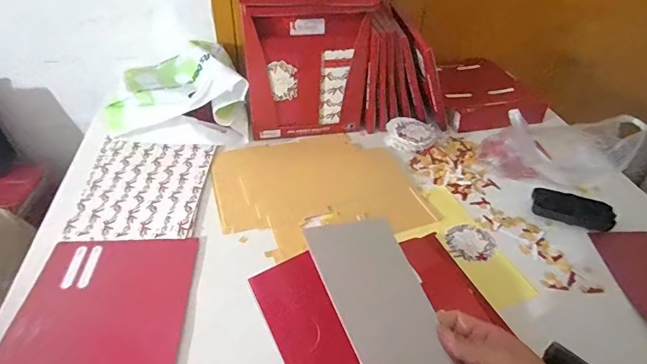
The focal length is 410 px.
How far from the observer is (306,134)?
2.510ft

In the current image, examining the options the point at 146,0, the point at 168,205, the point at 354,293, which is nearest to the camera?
the point at 354,293

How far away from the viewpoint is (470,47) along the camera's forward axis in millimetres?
1109

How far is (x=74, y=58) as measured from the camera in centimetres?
89.1

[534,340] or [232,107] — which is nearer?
[534,340]

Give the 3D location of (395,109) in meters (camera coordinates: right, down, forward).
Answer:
(0.138, -0.138, 0.782)

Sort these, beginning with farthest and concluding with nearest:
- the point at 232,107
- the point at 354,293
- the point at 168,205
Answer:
1. the point at 232,107
2. the point at 168,205
3. the point at 354,293

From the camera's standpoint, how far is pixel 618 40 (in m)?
1.213

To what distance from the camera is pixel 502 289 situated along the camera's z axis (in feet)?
1.741

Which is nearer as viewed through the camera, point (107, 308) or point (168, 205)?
point (107, 308)

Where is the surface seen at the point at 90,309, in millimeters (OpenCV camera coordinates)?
(-277, 152, 488)

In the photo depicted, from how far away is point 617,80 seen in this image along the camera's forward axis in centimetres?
130.0

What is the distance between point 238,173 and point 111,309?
0.271 m

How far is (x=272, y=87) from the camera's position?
0.693 metres

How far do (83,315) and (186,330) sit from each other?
12.2cm

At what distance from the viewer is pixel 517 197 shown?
0.664 m

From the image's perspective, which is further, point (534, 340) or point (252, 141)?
point (252, 141)

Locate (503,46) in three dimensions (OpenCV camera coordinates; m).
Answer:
(0.482, -0.362, 1.097)

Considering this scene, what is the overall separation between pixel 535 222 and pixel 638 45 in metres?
0.979

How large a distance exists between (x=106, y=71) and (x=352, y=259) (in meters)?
0.798

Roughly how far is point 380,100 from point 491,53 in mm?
539

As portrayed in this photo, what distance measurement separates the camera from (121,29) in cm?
86.9

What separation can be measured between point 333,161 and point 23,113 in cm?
73.6
